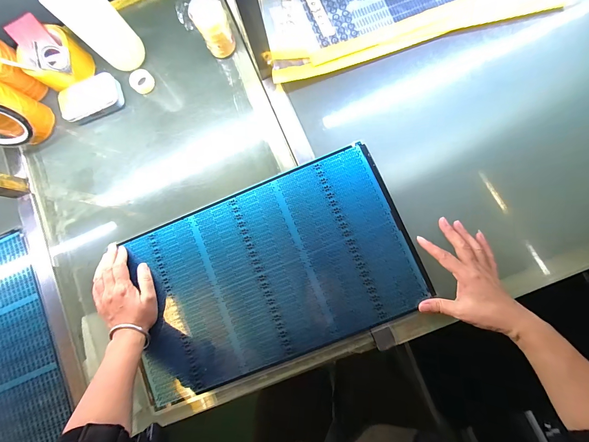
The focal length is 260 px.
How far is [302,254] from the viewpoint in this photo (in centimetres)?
42.0

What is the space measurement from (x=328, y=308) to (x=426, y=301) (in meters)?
0.146

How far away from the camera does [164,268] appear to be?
44.1 centimetres

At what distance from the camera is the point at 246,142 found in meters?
0.457

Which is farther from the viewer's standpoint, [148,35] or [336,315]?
[148,35]

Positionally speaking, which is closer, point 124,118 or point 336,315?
point 336,315

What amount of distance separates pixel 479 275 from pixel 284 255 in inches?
11.00

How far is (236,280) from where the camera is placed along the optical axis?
0.427 m

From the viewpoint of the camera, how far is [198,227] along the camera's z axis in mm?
443

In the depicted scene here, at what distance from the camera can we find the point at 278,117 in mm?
455

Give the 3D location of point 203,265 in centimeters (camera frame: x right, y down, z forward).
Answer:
(-15.4, 7.5, 43.5)

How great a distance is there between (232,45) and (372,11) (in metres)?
0.258

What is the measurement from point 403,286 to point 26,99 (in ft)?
2.344

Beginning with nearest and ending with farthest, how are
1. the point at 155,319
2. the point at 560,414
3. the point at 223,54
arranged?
the point at 560,414
the point at 155,319
the point at 223,54

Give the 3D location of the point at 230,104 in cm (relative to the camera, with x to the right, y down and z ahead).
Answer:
(-11.7, -21.2, 46.9)

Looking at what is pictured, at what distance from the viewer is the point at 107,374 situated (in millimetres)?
345

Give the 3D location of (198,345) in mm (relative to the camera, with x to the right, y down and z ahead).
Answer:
(-160, 207, 429)

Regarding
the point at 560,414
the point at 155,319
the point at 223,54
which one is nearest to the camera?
the point at 560,414

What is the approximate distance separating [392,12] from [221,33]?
303 millimetres

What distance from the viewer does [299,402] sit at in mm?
741

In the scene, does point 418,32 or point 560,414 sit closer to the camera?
point 560,414

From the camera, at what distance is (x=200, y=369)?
1.404 ft

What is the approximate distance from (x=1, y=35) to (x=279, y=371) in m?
0.718
